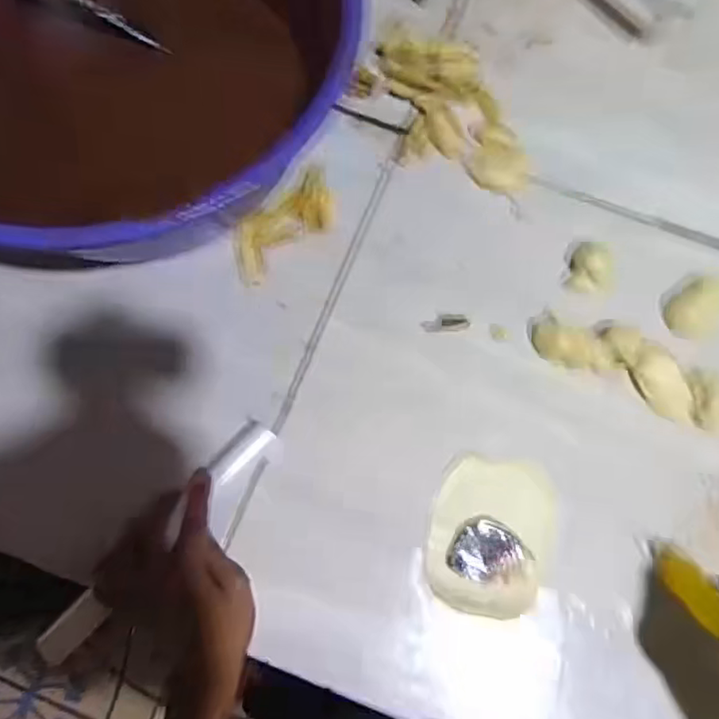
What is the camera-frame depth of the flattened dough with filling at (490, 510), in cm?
50.2
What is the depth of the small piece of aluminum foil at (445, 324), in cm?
55.6
